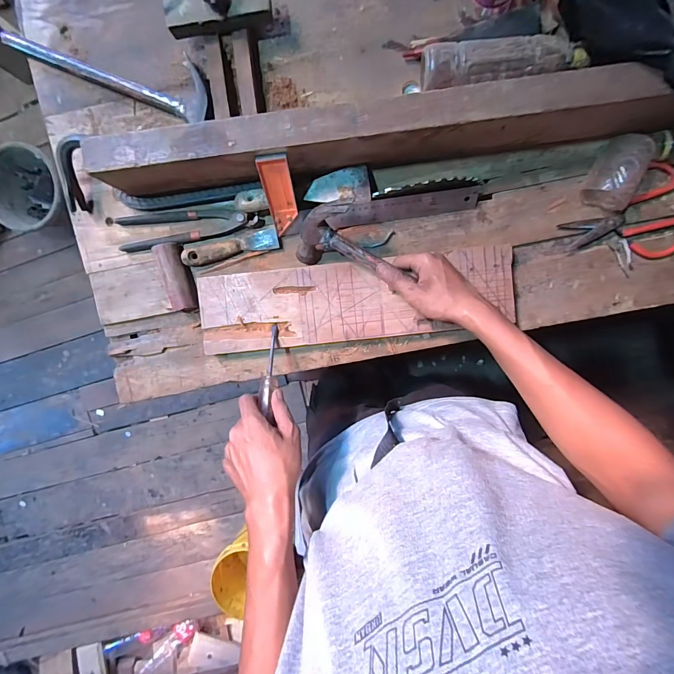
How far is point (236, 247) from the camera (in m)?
0.551
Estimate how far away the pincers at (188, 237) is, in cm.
55.8
